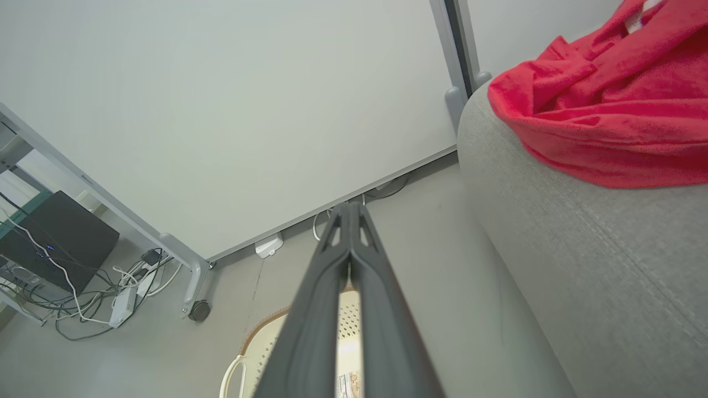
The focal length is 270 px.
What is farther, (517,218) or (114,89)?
(114,89)

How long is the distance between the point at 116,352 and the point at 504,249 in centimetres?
127.8

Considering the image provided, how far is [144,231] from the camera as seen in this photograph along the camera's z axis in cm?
83.2

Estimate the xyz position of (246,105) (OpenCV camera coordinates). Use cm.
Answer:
(-25.0, -21.6, 63.3)

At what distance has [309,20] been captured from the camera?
0.545 metres

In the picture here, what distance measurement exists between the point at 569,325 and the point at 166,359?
1002mm

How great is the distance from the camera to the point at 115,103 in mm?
597

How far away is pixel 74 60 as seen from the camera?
535 mm

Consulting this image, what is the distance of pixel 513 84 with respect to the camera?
0.245 m

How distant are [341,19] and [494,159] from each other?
0.437 metres

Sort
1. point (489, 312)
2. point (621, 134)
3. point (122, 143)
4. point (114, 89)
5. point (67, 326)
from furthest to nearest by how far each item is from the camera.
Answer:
point (67, 326), point (122, 143), point (114, 89), point (489, 312), point (621, 134)

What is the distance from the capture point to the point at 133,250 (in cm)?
152.7

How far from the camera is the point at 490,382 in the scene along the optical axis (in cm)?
41.9

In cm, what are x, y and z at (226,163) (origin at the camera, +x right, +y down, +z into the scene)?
(-33.7, -8.8, 71.9)

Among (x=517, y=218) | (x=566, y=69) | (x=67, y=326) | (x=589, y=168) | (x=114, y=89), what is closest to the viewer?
(x=589, y=168)

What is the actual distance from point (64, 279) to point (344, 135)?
176.9 centimetres

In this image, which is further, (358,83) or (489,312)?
(358,83)

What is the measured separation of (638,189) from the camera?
18.5 cm

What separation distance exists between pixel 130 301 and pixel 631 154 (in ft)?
4.957

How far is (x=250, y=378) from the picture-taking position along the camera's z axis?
18.69 inches

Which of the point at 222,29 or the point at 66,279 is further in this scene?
the point at 66,279

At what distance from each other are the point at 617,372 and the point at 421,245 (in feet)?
1.619

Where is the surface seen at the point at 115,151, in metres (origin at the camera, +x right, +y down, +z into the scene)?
(-0.603, -0.116, 0.664)
